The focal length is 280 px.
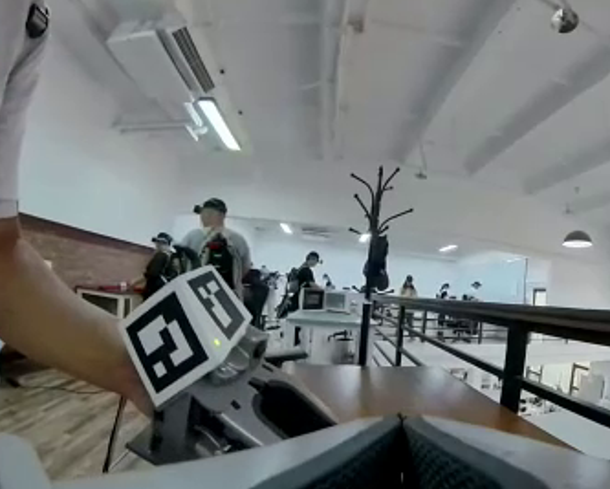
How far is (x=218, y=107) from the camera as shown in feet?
12.475

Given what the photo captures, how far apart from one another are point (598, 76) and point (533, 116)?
4.206ft

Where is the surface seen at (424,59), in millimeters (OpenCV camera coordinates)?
(1406, -2547, 3172)

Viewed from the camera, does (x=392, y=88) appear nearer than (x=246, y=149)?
Yes

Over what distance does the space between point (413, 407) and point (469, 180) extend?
609.7 cm

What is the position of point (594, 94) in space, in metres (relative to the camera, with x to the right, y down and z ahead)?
(3.814, -2.377, 2.311)

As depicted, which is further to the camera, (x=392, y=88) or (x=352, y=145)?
(x=352, y=145)

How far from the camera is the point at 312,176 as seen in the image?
19.724 ft

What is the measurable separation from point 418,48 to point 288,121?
2659mm

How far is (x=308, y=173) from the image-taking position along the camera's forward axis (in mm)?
6020

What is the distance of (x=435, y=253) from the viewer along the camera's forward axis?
5.763 metres

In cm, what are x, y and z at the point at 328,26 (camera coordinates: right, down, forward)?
(10.6, -247.4, 282.4)

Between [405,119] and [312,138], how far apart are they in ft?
6.124

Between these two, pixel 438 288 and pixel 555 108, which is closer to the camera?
pixel 555 108

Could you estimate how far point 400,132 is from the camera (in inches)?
193.76

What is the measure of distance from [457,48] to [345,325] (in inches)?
147.17

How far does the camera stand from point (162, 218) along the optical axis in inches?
232.00

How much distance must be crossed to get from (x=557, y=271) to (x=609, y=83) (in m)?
4.655

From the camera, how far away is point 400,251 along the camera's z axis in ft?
19.259

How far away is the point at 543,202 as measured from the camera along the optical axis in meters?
5.116

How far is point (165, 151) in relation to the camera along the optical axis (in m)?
5.752
